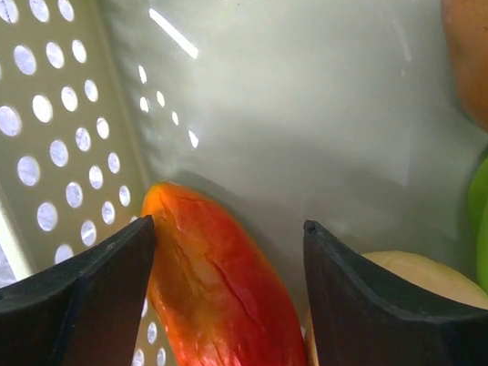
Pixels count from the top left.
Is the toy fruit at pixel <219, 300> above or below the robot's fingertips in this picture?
below
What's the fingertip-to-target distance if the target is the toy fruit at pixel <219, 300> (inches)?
about 1.1 inches
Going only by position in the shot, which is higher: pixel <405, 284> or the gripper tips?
the gripper tips
